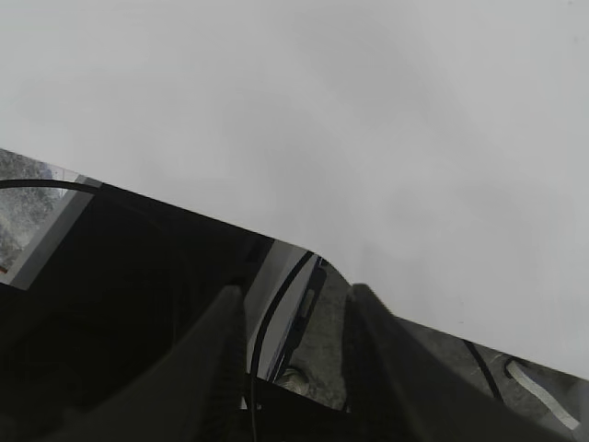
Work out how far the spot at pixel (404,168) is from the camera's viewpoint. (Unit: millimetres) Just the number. 254
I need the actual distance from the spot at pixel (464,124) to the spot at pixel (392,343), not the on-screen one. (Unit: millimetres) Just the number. 184
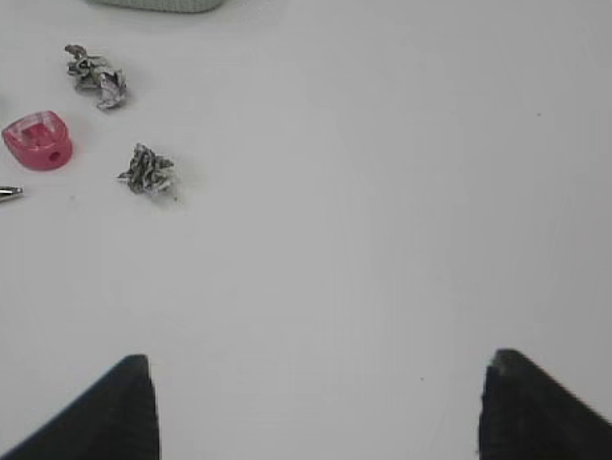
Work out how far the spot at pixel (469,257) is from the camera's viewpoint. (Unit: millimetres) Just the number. 423
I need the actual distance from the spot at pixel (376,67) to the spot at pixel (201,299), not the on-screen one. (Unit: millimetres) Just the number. 259
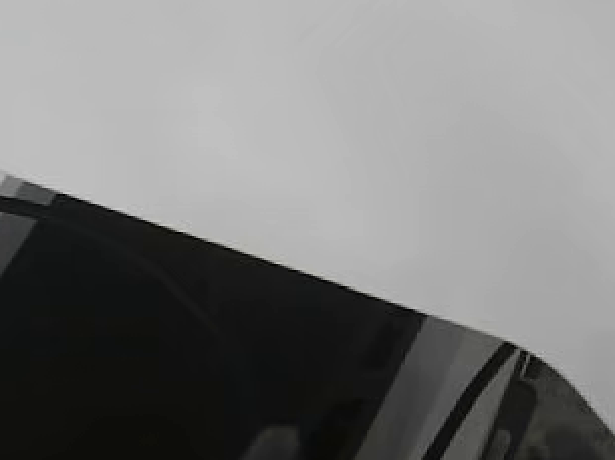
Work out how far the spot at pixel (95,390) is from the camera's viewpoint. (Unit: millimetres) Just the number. 542
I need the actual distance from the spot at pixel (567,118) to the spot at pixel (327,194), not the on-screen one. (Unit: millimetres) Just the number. 68
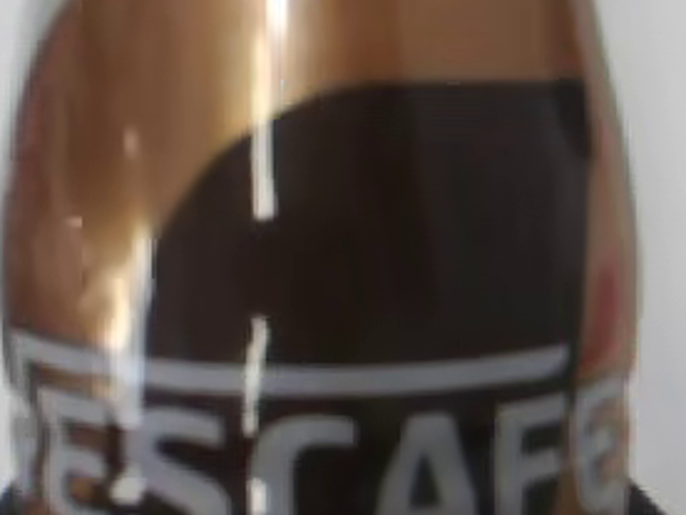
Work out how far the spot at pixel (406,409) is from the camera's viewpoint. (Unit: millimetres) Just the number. 82
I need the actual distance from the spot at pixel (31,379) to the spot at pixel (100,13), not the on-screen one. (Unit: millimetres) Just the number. 26
